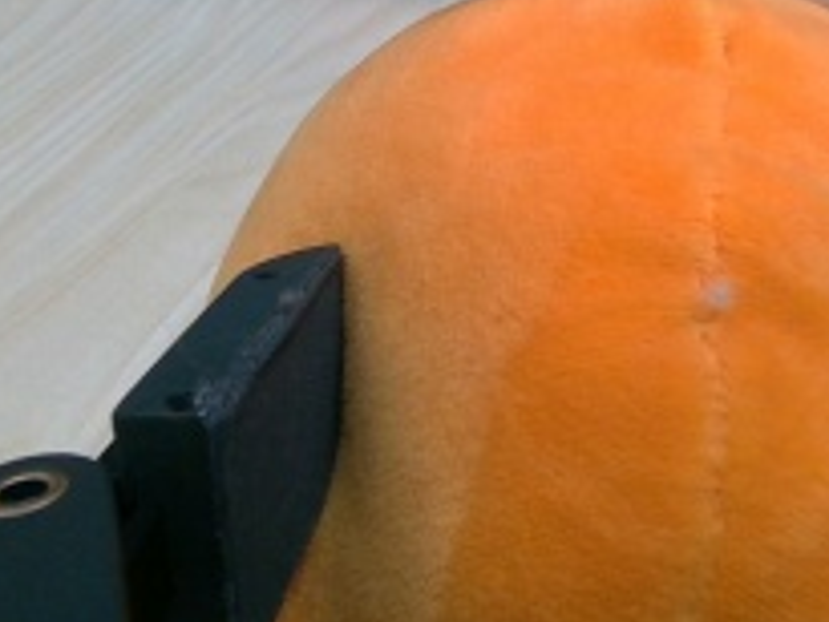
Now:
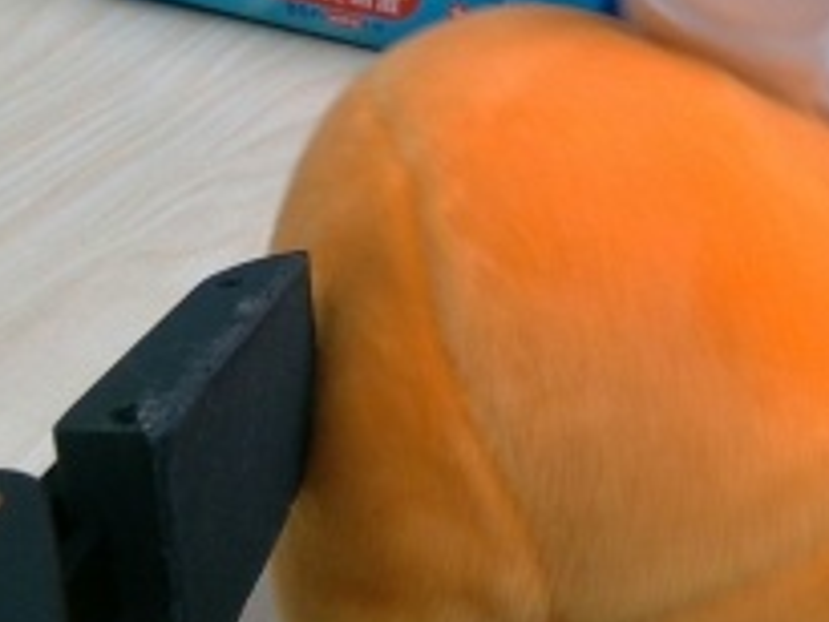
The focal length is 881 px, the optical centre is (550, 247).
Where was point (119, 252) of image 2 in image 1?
[179, 180]
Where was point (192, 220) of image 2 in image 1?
[245, 141]
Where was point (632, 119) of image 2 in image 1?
moved
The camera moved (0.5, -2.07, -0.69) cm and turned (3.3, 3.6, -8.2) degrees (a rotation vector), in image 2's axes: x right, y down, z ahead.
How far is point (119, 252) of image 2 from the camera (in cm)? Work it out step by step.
Same point in image 1: (179, 180)
Lens distortion: small
Corrected for the turn = (179, 180) rotated by (-3.3, -3.6, 8.2) degrees = (124, 172)
Shift in y = 172 - 252 = -80 px
Pixels from centre = 172 - 247 = -75 px
Depth = (focal length * move down - pixels from centre * move ahead) / shift = (881 * (-2.07) - (-75) * (-0.69)) / (-80) = (-1823.67 - 51.75) / (-80) = -1875.42 / (-80) = 23.4 cm
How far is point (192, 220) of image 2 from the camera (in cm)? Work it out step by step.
Same point in image 1: (245, 141)
Lens distortion: small
Corrected for the turn = (245, 141) rotated by (-3.3, -3.6, 8.2) degrees = (199, 143)
Shift in y = 143 - 220 = -77 px
Pixels from centre = 143 - 247 = -104 px
Depth = (focal length * move down - pixels from centre * move ahead) / shift = (881 * (-2.07) - (-104) * (-0.69)) / (-77) = (-1823.67 - 71.76) / (-77) = -1895.43 / (-77) = 24.6 cm
